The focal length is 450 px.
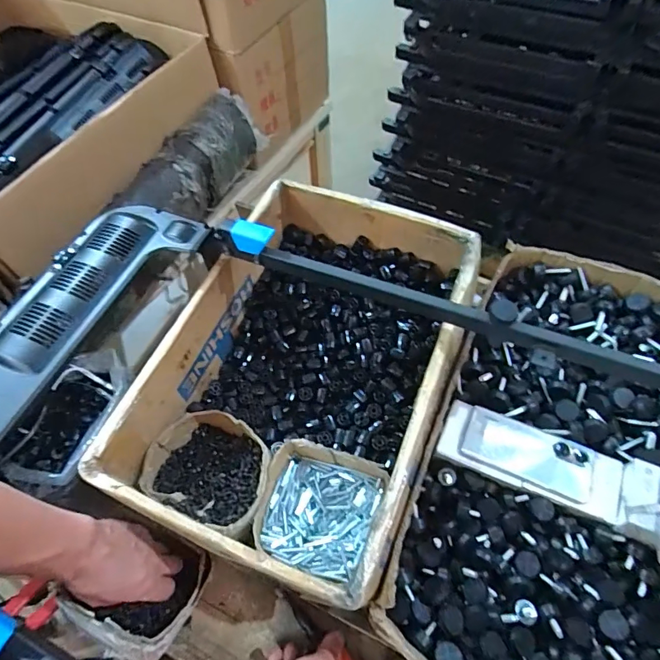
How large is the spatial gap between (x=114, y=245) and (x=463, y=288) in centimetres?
48.0

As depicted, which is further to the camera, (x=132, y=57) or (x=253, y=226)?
(x=132, y=57)

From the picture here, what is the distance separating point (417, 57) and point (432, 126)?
21.9 cm

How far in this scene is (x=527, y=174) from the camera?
134.2 centimetres

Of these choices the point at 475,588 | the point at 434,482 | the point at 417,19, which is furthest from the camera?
the point at 417,19

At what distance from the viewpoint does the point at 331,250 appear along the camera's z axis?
2.591 ft

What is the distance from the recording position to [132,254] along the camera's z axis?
587 mm

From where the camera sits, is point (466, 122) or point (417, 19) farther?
point (466, 122)

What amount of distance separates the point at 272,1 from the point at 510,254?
0.66 m

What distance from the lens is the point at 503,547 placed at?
55.4 cm

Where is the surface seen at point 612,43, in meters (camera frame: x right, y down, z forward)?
(0.598, -0.605, 0.949)

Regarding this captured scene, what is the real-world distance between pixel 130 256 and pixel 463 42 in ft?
3.25

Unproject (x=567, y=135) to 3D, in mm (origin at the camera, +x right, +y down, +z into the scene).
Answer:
(628, -514, 1188)

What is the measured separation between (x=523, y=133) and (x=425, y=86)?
0.30 meters

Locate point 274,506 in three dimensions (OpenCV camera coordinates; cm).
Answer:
(-7.5, 23.7, 60.2)

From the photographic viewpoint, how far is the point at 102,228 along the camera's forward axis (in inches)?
24.74

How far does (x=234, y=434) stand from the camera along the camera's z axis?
66.8cm

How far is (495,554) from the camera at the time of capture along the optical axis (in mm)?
547

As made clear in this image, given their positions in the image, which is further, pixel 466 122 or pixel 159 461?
pixel 466 122

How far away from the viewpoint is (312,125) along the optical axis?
3.695ft

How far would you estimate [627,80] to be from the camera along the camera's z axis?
1009 millimetres

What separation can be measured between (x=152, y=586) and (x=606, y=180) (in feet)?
4.67

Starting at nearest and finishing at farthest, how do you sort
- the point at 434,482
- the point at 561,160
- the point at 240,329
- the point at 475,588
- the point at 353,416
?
the point at 475,588, the point at 434,482, the point at 353,416, the point at 240,329, the point at 561,160
